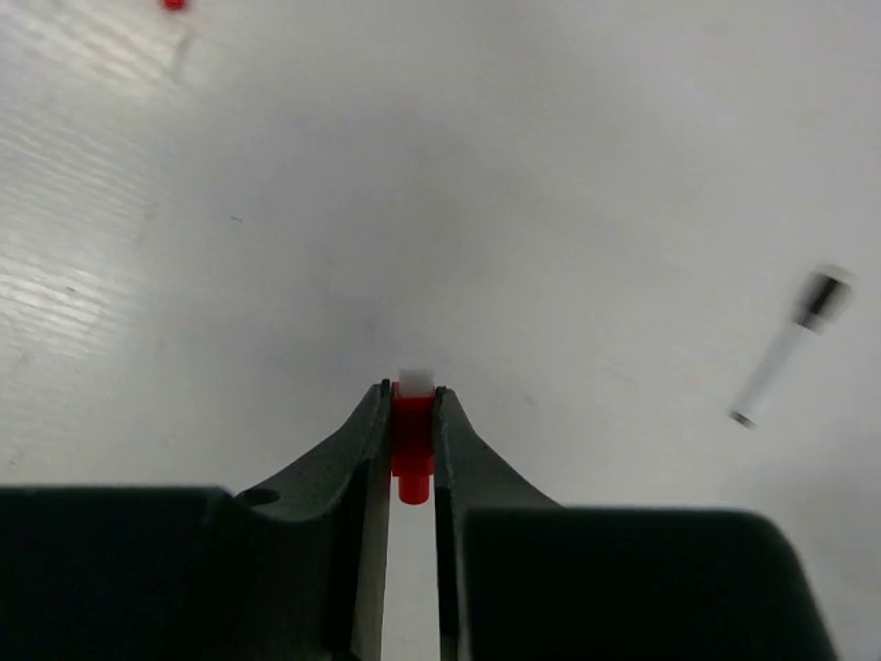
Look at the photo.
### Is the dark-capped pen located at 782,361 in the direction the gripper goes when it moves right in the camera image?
Yes

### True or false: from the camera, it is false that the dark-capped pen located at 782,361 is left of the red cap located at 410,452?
True

